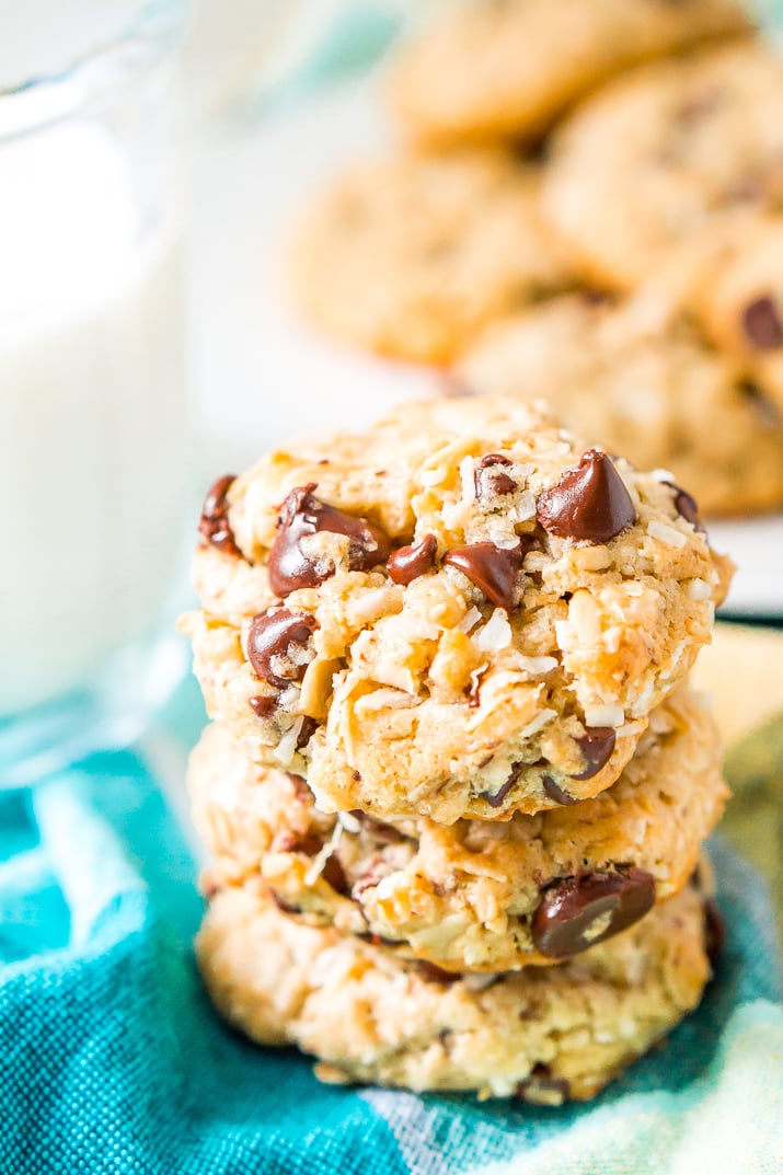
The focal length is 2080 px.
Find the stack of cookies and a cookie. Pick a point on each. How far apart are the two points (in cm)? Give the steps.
Stack of cookies: pixel (452, 755), depth ~ 22.1 cm
Cookie: pixel (450, 612), depth ~ 22.7 cm
Difference across the image ~ 1.5 cm
Depth difference = 22.7 - 22.1 = 0.6 cm
Straight-line distance = sqrt(difference across the image**2 + depth difference**2) = sqrt(1.5**2 + 0.6**2) = 1.6 cm
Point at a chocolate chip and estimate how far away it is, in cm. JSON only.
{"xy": [315, 523], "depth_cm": 23.4}
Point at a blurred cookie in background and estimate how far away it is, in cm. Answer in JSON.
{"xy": [426, 251], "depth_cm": 44.7}
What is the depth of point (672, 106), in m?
0.43
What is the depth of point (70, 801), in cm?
29.5
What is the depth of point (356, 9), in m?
0.56
